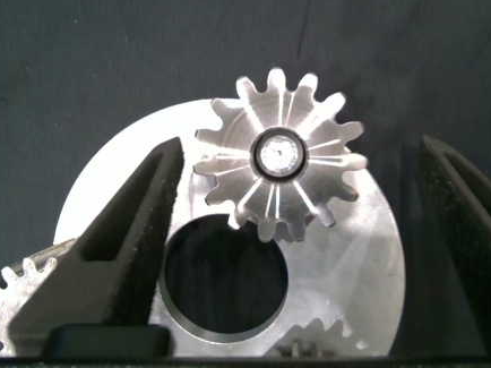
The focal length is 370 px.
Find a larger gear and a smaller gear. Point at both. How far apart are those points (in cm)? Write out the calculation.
Larger gear: at (277, 160), depth ~ 10.5 cm
Smaller gear: at (10, 296), depth ~ 11.5 cm
Gap in the image plane ~ 9.5 cm
Depth gap = 11.5 - 10.5 = 1.0 cm
Total distance = sqrt(gap in the image plane**2 + depth gap**2) = sqrt(9.5**2 + 1.0**2) = 9.6 cm
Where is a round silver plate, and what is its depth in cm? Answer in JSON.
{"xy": [341, 309], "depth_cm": 13.7}
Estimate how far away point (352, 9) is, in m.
0.141
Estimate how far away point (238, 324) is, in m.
0.145
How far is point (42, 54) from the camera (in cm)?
14.9
